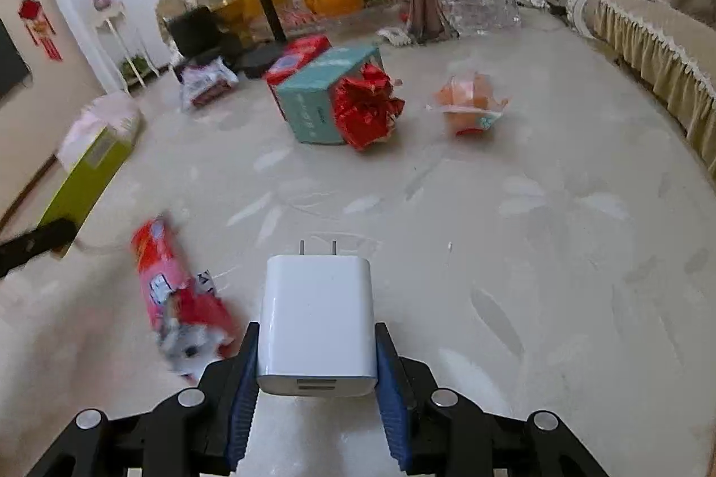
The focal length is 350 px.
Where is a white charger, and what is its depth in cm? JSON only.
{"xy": [315, 320], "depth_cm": 10.5}
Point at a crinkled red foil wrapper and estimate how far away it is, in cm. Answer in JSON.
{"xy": [366, 107], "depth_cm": 21.2}
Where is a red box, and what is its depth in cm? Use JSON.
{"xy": [298, 56], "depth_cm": 28.4}
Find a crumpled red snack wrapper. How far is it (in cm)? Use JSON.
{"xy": [182, 297], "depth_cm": 14.5}
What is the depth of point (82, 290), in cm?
22.9
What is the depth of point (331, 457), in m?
0.11
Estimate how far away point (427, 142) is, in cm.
22.3
